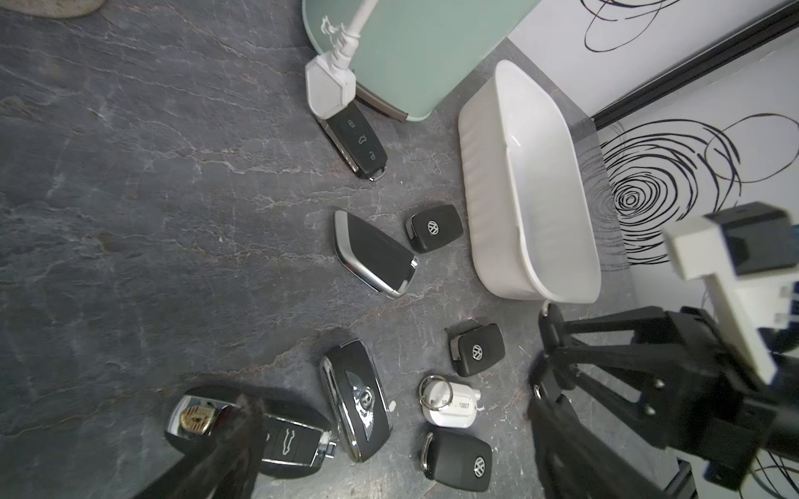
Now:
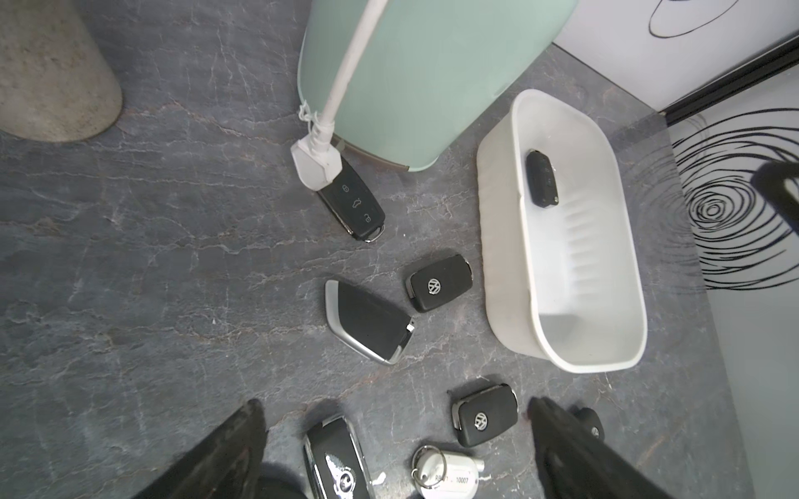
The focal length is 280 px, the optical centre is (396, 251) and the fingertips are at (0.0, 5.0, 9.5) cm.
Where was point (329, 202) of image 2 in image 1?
[335, 136]
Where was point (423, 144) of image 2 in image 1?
[423, 92]
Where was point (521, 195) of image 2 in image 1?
[507, 146]
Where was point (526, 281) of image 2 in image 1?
[514, 219]
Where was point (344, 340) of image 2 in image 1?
[354, 270]
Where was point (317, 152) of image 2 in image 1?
[337, 69]
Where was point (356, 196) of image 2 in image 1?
[361, 133]
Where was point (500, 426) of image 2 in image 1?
[492, 358]
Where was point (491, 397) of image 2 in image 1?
[484, 332]
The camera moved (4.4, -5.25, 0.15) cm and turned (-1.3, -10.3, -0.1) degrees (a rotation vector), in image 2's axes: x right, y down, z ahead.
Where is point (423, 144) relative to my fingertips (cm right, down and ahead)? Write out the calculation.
In image 1: (423, 92)
Lens distortion: small
With the camera's turn undone = (423, 92) rotated by (1.3, 10.3, 0.1) degrees = (476, 78)
Parallax in y = 78 - 144 = -66 px
Pixels from centre = 78 - 251 = -173 px
Depth = (focal length * move down - pixels from centre * move ahead) / parallax = (280 * (-5.25) - (-173) * 0.15) / (-66) = (-1470 - (-25.95)) / (-66) = -1444.05 / (-66) = 21.9 cm
Right of the camera ~ 2.1 cm
Down from the camera ~ -7.8 cm
Offset = (right, down, depth) - fingertips = (2.1, -7.8, 21.9) - (0.0, 5.0, 9.5) = (2.1, -12.8, 12.4) cm
Would closing now pinch that exact spot? no
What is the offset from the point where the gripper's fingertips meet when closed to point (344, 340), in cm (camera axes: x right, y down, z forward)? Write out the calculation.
In image 1: (354, 270)
Lens distortion: small
With the camera's turn undone = (354, 270) rotated by (1.3, 10.3, 0.1) degrees = (405, 263)
Parallax in y = 263 - 340 = -77 px
Pixels from centre = 263 - 251 = 12 px
Depth = (focal length * move down - pixels from centre * move ahead) / parallax = (280 * (-5.25) - 12 * 0.15) / (-77) = (-1470 - 1.8) / (-77) = -1471.8 / (-77) = 19.1 cm
Right of the camera ~ -3.5 cm
Down from the camera ~ 5.7 cm
Offset = (right, down, depth) - fingertips = (-3.5, 5.7, 19.1) - (0.0, 5.0, 9.5) = (-3.5, 0.7, 9.6) cm
Would closing now pinch that exact spot? no
